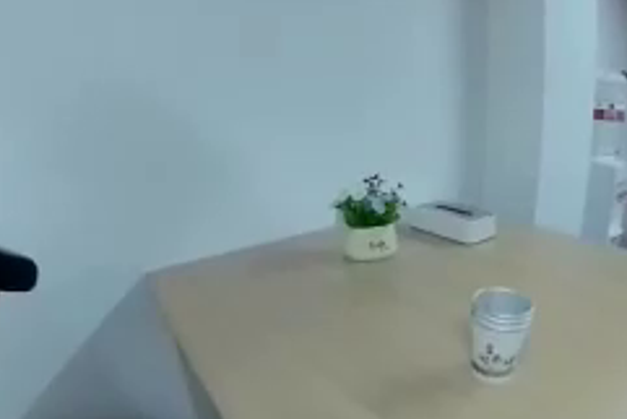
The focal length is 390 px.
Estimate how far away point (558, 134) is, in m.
1.383
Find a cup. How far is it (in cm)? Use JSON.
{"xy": [503, 329], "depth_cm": 46.1}
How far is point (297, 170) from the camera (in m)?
1.093
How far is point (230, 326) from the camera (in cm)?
67.5
